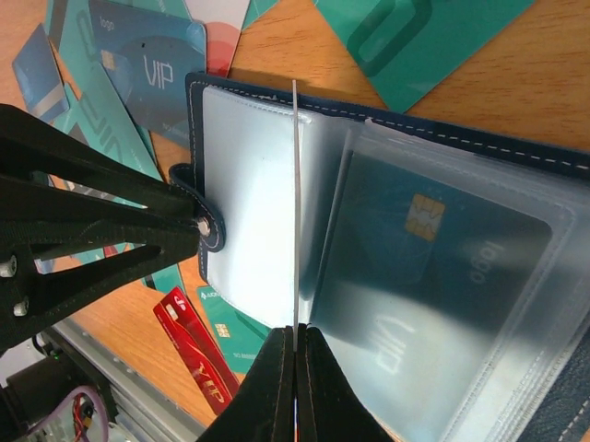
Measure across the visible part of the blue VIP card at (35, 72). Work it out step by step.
Physical size ~ 5.2 cm
Edge pixels: (26, 43), (52, 119)
Size in the image = sqrt((52 - 26)**2 + (119 - 43)**2) = 80 px
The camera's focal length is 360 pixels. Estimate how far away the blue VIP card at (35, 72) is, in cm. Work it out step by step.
Distance from the camera = focal length * physical size / size in the image = 360 * 5.2 / 80 = 23.4 cm
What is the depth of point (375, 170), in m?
0.10
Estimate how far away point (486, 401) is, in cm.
9.6
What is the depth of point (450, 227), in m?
0.09
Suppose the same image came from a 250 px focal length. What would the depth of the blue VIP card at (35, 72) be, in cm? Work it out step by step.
Distance from the camera = focal length * physical size / size in the image = 250 * 5.2 / 80 = 16.2 cm
